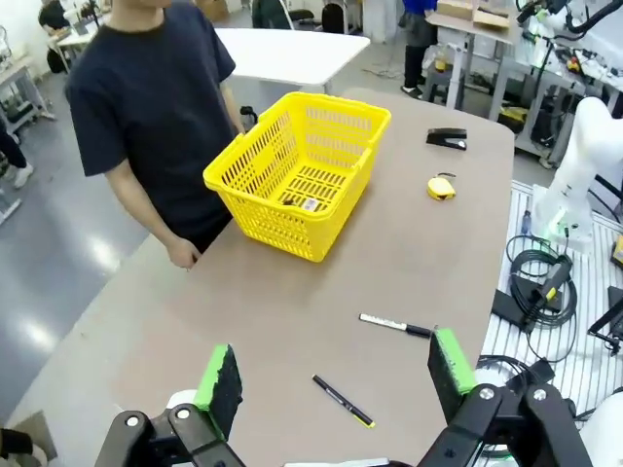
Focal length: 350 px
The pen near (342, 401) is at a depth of 53.4 cm.
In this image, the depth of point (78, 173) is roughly 253.7 cm.
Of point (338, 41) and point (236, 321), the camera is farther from point (338, 41).
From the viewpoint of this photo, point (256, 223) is 66.7 cm away.
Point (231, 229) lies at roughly 78.8 cm from the camera.
